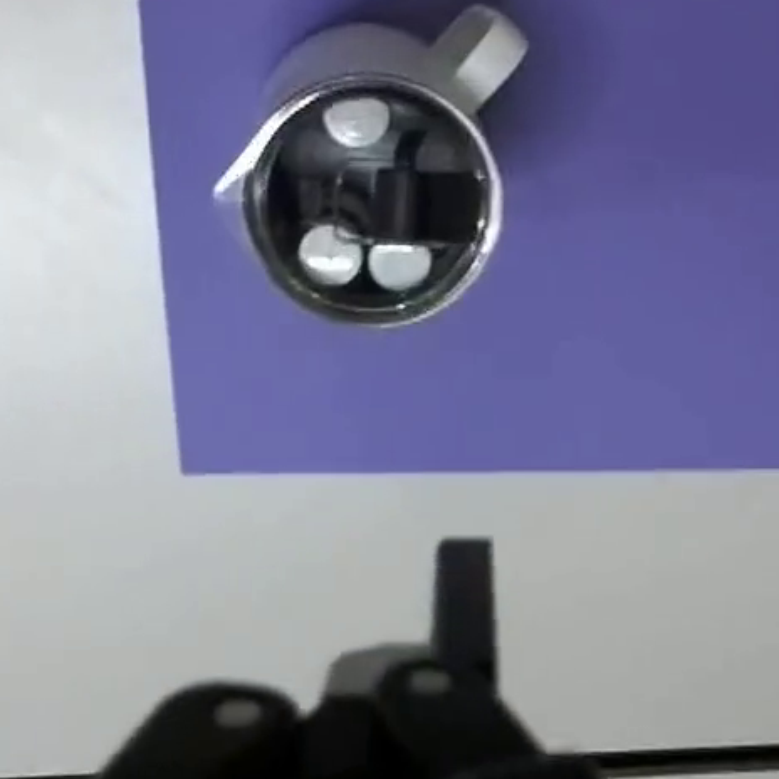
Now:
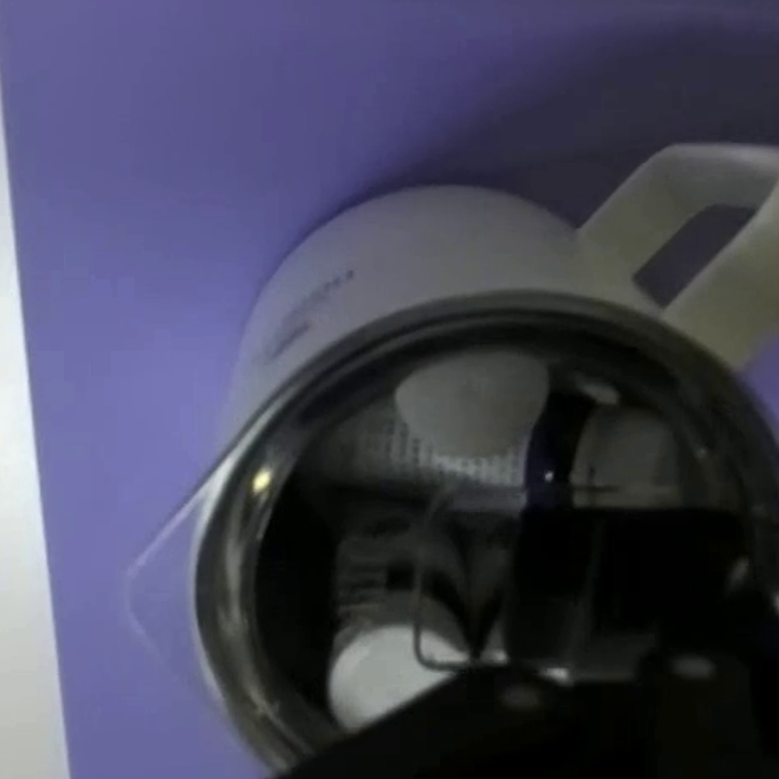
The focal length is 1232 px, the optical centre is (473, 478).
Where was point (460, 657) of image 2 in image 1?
[355, 240]
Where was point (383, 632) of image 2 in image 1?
[319, 228]
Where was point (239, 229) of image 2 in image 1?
[256, 43]
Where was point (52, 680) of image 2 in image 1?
[158, 294]
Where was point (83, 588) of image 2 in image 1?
[174, 241]
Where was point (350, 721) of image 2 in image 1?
[308, 270]
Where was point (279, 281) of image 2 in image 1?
[277, 71]
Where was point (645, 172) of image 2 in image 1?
[462, 17]
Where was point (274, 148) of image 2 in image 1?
[274, 0]
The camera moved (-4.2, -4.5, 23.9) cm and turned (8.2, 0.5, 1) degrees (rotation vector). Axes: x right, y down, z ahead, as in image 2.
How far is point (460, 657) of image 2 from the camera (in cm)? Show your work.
Same point in image 1: (355, 240)
Lens distortion: small
With the camera's turn undone = (355, 240) rotated by (-8.2, -0.5, -1) degrees = (344, 421)
Shift in y = 421 - 657 = -236 px
Pixels from centre = 421 - 478 = -57 px
Depth = (focal length * move down - pixels from centre * move ahead) / shift = (1232 * (-4.5) - (-57) * 23.9) / (-236) = (-5544 - (-1362.3)) / (-236) = -4181.7 / (-236) = 17.7 cm
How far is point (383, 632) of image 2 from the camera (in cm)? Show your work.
Same point in image 1: (319, 228)
Lens distortion: small
With the camera's turn undone = (319, 228) rotated by (-8.2, -0.5, -1) degrees = (308, 410)
Shift in y = 410 - 632 = -222 px
Pixels from centre = 410 - 478 = -68 px
Depth = (focal length * move down - pixels from centre * move ahead) / shift = (1232 * (-4.5) - (-68) * 23.9) / (-222) = (-5544 - (-1625.2)) / (-222) = -3918.8 / (-222) = 17.7 cm
